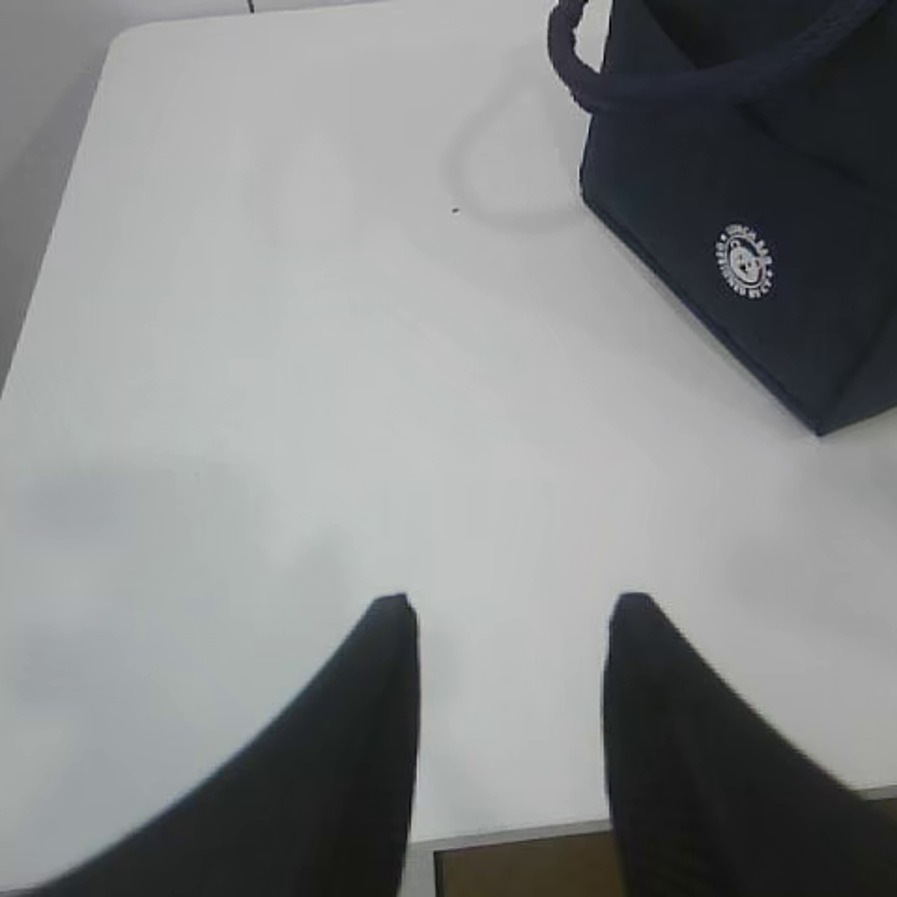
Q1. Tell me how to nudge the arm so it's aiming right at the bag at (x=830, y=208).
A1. 0.124 m to the right, 0.024 m up

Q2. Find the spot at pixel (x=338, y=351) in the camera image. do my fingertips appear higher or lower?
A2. lower

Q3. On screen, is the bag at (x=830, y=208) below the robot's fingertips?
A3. no

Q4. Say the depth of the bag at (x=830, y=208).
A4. 0.353 m

